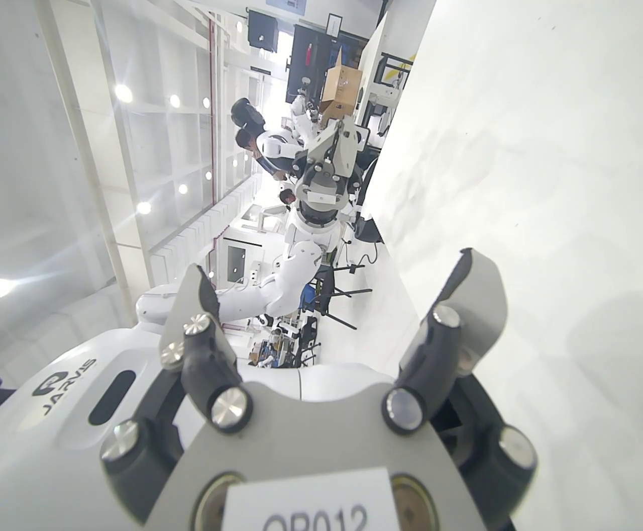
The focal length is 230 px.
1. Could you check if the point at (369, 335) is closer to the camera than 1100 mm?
no
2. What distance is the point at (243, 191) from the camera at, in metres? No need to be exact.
Its depth is about 5.47 m.
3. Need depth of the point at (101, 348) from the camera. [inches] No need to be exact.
Maybe 14 in.
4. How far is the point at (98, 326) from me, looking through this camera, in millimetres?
I'd estimate 3572 mm.
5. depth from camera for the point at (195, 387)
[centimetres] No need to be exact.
Looks like 6 cm.
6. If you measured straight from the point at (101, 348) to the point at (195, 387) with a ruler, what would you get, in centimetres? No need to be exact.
That's roughly 45 cm.
